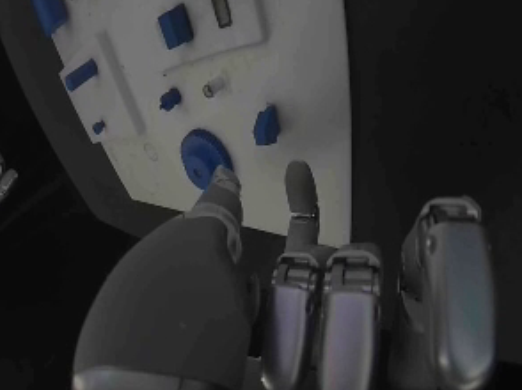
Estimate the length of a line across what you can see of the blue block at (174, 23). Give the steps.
True size ≈ 2.4 cm
Edge pixels: (169, 9), (181, 44)
Size in pixels = √((181 − 169)² + (44 − 9)²) = 37 px
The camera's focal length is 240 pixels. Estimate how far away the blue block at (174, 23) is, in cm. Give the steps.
Depth = focal length × true size / size in pixels = 240 × 2.4 / 37 = 15.6 cm
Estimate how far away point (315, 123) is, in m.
0.17
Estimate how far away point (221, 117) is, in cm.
20.8
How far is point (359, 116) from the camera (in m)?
0.15
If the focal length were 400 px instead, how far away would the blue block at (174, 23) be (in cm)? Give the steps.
Depth = focal length × true size / size in pixels = 400 × 2.4 / 37 = 25.9 cm
